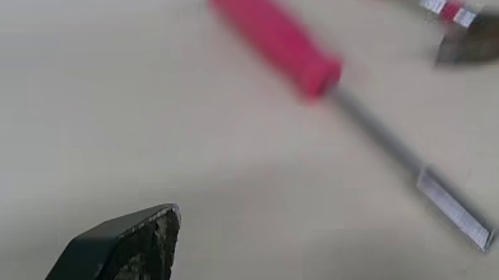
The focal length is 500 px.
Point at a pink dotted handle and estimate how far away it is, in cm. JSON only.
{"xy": [241, 0], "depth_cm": 21.0}
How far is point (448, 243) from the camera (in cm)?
14.8
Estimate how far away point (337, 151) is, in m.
0.168
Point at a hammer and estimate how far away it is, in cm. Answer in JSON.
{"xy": [483, 36], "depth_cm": 21.9}
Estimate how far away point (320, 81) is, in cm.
18.8
